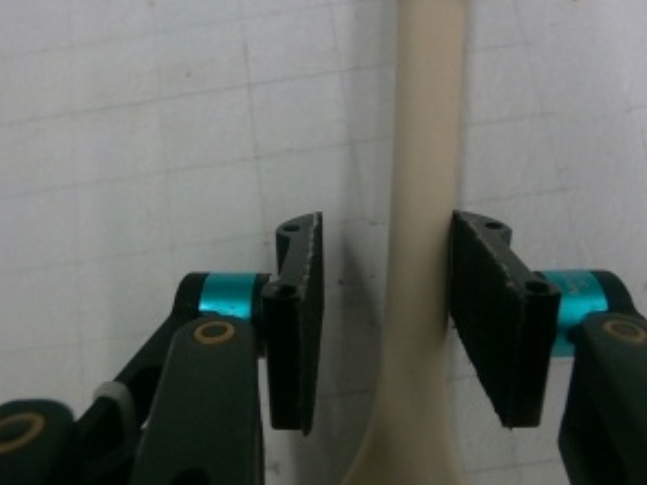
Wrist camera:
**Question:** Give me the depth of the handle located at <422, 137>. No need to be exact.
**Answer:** ~102 millimeters

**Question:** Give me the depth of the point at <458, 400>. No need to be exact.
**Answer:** ~104 millimeters

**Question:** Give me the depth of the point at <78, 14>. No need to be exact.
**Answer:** ~132 millimeters

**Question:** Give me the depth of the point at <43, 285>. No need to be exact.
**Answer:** ~118 millimeters

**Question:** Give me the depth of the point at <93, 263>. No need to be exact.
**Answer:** ~118 millimeters

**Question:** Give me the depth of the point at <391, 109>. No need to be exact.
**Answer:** ~119 millimeters

